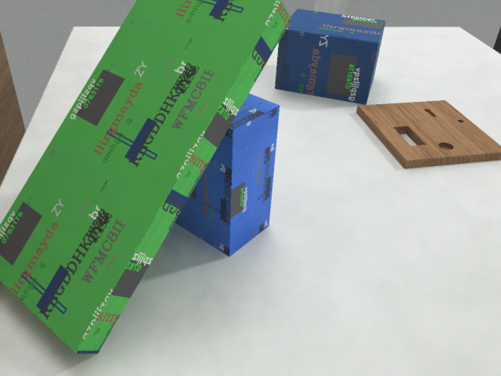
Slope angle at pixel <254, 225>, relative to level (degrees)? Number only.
90
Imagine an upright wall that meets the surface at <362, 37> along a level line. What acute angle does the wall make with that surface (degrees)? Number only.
88
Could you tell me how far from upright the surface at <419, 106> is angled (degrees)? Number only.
90
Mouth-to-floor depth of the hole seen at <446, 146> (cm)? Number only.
0.5
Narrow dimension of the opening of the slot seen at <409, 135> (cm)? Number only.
1.7
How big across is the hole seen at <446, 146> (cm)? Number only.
1.4
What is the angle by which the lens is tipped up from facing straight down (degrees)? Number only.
54
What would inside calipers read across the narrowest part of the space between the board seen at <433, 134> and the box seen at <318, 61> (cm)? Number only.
1.6
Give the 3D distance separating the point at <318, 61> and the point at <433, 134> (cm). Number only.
14.9
